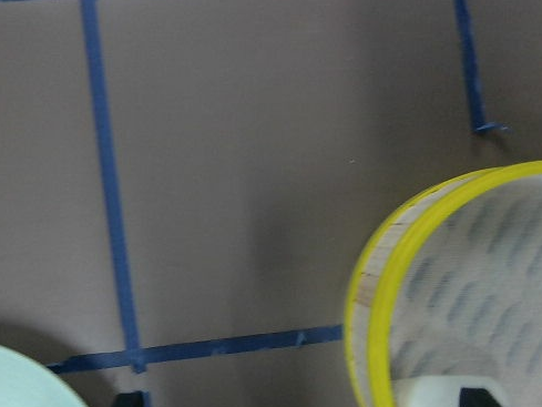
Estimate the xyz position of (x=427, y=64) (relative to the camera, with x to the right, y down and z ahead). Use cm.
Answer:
(10.4, -9.3, 35.0)

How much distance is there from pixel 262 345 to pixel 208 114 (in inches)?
6.08

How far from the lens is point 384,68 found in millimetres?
348

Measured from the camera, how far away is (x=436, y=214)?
27.3cm

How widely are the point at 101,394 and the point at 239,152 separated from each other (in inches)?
7.03

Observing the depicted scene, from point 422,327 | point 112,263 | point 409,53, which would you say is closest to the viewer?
point 422,327

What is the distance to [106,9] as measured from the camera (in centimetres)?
33.7

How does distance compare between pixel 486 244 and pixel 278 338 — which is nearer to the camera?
pixel 486 244

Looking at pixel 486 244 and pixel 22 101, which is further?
pixel 22 101

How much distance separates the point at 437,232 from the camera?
0.308 m

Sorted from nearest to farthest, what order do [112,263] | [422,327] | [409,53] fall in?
[422,327] → [112,263] → [409,53]

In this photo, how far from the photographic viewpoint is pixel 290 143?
34.1 centimetres

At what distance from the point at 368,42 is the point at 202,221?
0.162m

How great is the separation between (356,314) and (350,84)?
0.150 metres

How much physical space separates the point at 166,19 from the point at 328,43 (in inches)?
4.24

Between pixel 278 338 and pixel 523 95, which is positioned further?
pixel 523 95

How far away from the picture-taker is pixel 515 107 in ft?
1.155

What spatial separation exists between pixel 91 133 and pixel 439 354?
25.6 cm

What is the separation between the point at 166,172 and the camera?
334 mm

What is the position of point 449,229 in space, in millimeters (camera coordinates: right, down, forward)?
(106, 15, 307)

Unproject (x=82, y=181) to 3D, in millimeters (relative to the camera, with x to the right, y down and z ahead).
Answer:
(-122, -14, 329)

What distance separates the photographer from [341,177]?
1.120ft

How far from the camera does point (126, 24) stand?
13.28 inches
